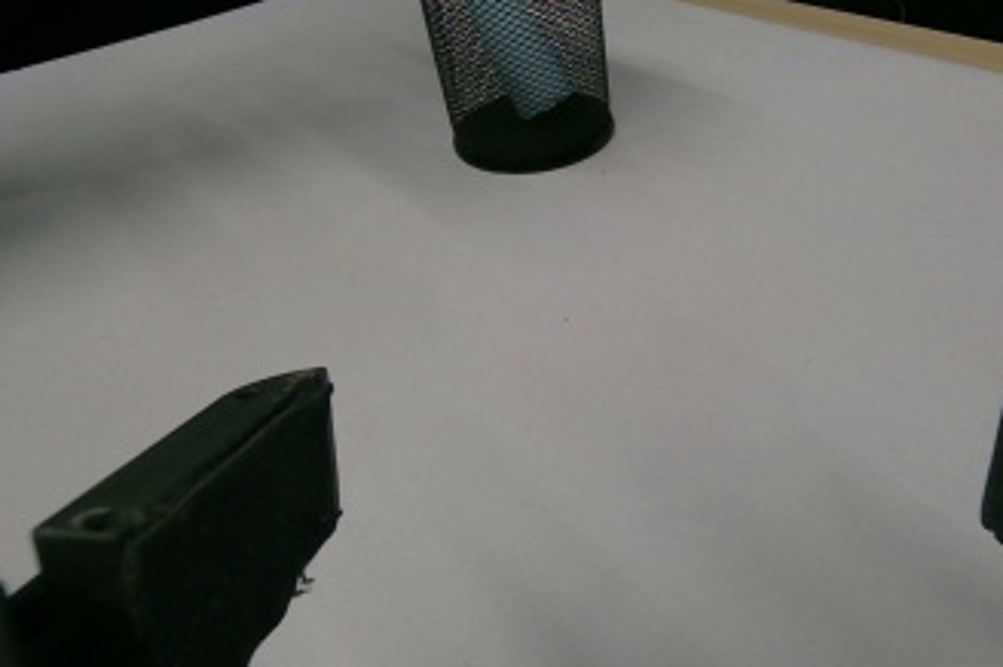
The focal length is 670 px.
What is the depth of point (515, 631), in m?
0.16
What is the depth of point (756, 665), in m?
0.15
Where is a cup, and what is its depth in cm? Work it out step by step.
Pixel: (518, 65)
Edges: (441, 76), (605, 60)
Span in the image = sqrt((605 - 441)^2 + (76 - 60)^2) = 165 px
Physical span ≈ 7.6 cm
Depth = focal length * physical span / span in the image = 670 * 7.6 / 165 = 30.9 cm
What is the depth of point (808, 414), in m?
0.20
